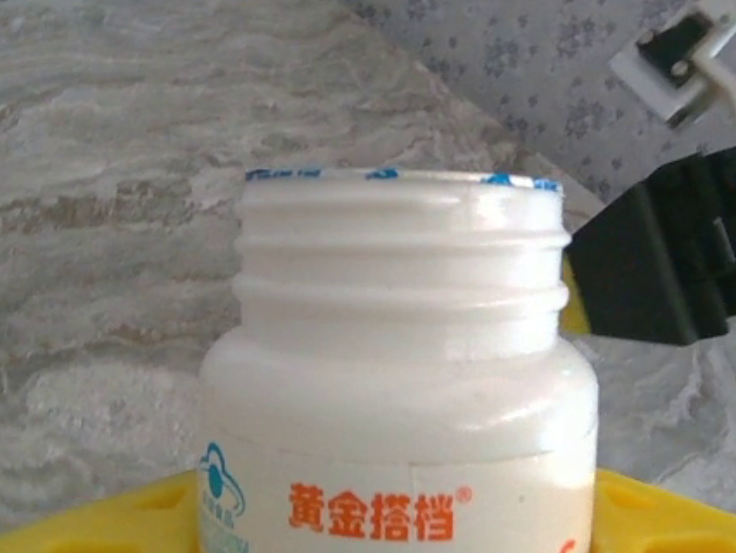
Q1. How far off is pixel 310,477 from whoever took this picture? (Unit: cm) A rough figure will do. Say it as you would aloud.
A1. six centimetres

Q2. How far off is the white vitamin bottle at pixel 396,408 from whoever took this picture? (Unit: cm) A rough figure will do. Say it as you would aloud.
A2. six centimetres

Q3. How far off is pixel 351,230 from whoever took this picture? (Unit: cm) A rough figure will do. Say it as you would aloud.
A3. six centimetres

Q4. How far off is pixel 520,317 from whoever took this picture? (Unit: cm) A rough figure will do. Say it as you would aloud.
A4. seven centimetres

